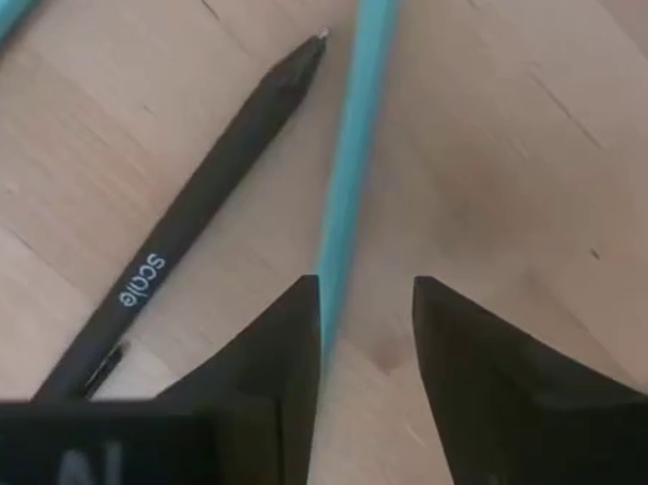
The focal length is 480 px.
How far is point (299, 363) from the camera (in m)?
0.073
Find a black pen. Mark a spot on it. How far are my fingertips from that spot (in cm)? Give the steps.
Where the fingertips would meet: at (376, 303), depth ≈ 10.9 cm
Black pen: at (208, 178), depth ≈ 11.1 cm
Forward = object depth − fingertip depth = 11.1 − 10.9 = 0.2 cm
Right of the fingertips ≈ -3.9 cm
Down from the fingertips ≈ -2.9 cm
Straight-line distance = √(forward² + right² + down²) = √(0.2² + (-3.9)² + (-2.9)²) = 4.9 cm
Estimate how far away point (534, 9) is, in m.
0.096
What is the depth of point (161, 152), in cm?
11.7
